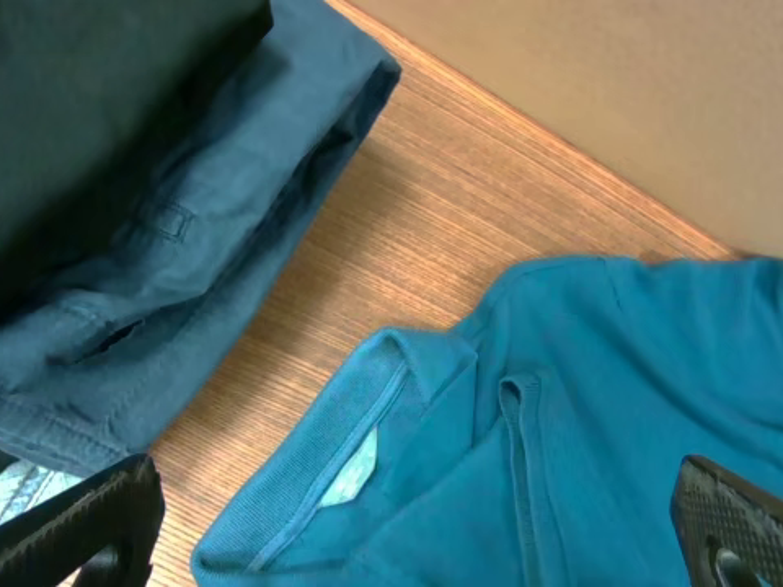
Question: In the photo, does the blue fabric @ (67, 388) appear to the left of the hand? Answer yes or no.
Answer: Yes

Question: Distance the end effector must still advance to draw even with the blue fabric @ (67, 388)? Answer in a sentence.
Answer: The approach-axis offset between the TCP and the blue fabric @ (67, 388) is 0.097m.

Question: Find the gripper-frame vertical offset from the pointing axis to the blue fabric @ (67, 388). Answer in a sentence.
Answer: The up/down offset of the blue fabric @ (67, 388) from the tool axis, in the gripper frame, is 0.051m down.

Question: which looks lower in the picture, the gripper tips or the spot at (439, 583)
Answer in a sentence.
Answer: In the picture, the spot at (439, 583) appears lower than the gripper tips.

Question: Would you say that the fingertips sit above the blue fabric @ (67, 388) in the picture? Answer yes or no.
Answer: No.

